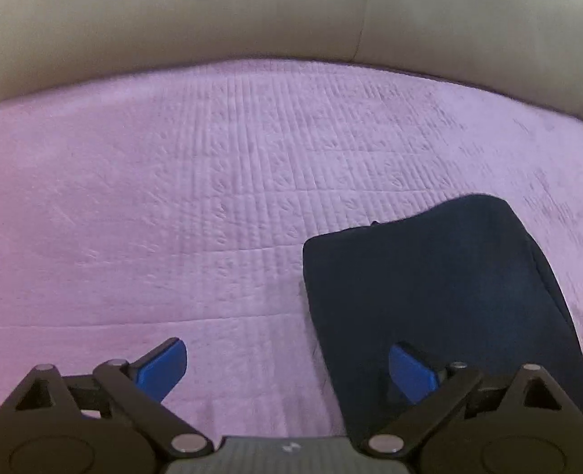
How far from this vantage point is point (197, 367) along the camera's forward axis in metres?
0.23

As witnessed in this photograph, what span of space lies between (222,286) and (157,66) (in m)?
0.37

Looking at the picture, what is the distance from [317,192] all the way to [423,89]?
343 mm

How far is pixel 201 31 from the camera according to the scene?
1.324ft

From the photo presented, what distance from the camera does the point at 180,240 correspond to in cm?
29.9

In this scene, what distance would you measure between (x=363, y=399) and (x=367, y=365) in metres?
0.02

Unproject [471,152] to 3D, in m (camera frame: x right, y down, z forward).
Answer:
(0.267, -0.130, 0.447)

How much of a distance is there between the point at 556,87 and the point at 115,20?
2.805ft

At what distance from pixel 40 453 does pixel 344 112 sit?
476 mm

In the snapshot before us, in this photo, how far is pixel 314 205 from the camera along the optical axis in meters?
0.34

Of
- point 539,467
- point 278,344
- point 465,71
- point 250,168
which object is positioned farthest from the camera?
point 465,71

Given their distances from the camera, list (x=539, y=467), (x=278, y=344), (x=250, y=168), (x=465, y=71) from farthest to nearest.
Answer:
(x=465, y=71), (x=250, y=168), (x=278, y=344), (x=539, y=467)

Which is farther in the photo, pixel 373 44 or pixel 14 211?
pixel 373 44

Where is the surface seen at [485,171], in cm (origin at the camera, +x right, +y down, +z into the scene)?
(27.4, -9.8, 42.2)

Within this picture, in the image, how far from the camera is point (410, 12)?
415 millimetres

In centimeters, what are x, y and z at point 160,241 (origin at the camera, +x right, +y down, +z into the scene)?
(-12.0, 0.2, 29.9)

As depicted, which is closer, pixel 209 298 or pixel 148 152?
pixel 209 298

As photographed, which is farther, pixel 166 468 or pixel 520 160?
pixel 520 160

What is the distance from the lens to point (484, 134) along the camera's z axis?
490mm

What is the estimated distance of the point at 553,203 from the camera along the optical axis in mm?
405

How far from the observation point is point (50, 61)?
0.37 metres

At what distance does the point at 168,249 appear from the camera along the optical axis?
29.3cm

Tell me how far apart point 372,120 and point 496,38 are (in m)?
0.32
